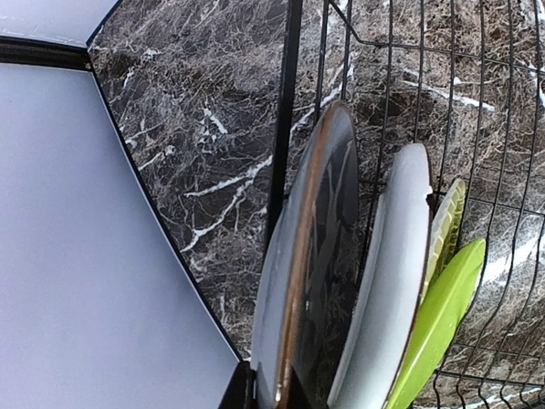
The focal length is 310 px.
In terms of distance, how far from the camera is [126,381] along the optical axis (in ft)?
0.907

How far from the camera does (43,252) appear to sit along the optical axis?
27.0cm

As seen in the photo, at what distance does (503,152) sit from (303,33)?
0.695 feet

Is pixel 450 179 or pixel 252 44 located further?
pixel 252 44

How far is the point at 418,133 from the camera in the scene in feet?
0.808

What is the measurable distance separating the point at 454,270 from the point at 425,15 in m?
0.217

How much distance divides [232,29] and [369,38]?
0.142m

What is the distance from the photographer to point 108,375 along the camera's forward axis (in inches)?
10.34

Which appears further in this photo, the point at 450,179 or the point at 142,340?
the point at 142,340

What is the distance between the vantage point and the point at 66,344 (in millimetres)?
244

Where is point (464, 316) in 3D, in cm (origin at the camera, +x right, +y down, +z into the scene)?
(18.7, 10.7, 25.2)

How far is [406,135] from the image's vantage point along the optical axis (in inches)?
9.86

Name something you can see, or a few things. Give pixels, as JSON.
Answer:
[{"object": "rearmost grey plate", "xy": [319, 277]}]

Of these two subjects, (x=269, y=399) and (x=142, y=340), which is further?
(x=142, y=340)

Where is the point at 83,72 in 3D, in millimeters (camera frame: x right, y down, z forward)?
(-319, -226, 433)

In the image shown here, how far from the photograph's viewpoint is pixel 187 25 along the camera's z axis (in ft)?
1.023

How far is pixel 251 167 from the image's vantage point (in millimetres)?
313

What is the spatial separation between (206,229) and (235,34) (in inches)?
8.53
